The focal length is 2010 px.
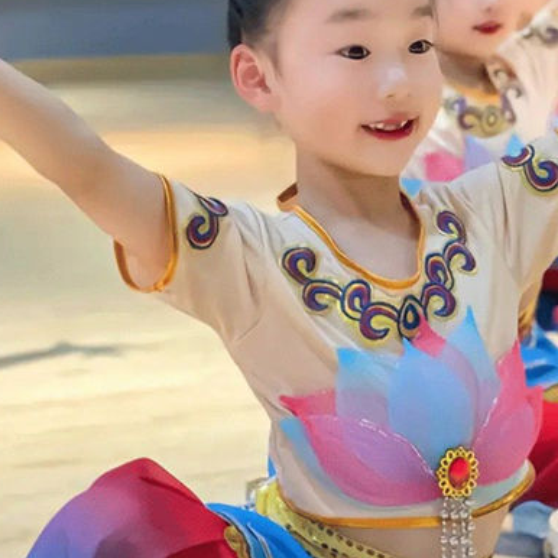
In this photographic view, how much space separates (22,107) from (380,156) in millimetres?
334

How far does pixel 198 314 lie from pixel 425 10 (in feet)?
1.03

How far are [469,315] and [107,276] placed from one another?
246cm

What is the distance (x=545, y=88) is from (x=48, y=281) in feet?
4.70

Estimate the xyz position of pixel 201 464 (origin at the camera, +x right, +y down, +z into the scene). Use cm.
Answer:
(-11, 25, 277)

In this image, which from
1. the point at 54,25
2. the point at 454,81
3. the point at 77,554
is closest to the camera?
the point at 77,554

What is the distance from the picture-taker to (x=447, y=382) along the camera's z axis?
5.47 feet

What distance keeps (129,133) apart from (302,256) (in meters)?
4.66

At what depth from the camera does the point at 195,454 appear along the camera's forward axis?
282cm

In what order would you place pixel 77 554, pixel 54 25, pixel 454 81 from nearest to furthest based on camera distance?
1. pixel 77 554
2. pixel 454 81
3. pixel 54 25

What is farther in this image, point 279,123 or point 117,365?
point 117,365

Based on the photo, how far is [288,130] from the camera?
1703 mm

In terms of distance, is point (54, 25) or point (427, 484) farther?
point (54, 25)

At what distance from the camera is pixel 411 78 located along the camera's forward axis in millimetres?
1634

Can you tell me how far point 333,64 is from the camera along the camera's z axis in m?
1.64

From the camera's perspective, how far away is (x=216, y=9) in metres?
8.28

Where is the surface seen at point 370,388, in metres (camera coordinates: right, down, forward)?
(0.08, 0.09, 1.65)

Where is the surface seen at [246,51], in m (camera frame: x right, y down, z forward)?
(-0.03, -0.20, 1.72)

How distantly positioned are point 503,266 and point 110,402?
148 centimetres

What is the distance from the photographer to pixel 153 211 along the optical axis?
157 centimetres

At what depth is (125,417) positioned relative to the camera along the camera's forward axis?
3044mm

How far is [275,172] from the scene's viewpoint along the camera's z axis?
18.0 feet
